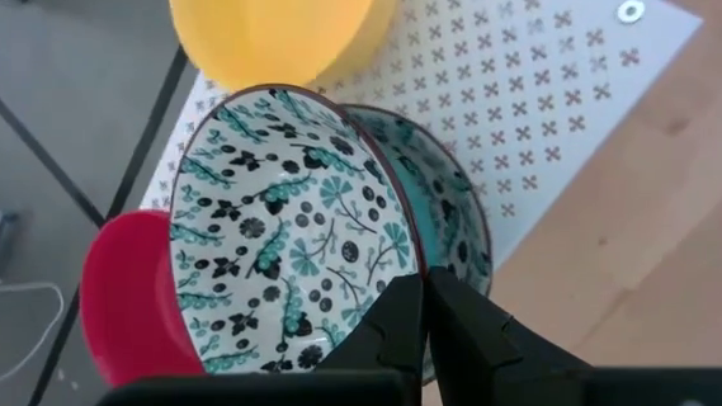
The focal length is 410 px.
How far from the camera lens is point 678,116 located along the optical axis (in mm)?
264

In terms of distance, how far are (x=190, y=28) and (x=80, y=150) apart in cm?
215.0

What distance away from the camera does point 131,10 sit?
174.6 centimetres

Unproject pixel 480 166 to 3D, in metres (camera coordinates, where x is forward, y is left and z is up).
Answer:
(0.193, -0.057, 0.017)

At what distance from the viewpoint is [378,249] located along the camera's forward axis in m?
0.154

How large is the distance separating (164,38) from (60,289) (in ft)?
4.574

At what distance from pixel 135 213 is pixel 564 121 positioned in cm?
22.6

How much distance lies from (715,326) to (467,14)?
26.5 cm

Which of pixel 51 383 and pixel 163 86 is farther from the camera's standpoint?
pixel 51 383

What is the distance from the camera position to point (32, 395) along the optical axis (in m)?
2.271

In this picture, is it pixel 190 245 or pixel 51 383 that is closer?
pixel 190 245

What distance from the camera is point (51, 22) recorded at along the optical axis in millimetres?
1998

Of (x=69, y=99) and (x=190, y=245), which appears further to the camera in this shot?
(x=69, y=99)

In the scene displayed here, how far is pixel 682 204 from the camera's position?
0.873 feet

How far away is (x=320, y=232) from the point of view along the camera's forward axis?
170 millimetres

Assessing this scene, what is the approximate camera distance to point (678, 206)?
0.876 feet

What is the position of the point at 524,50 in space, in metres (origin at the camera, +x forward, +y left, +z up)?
(0.181, -0.074, 0.069)
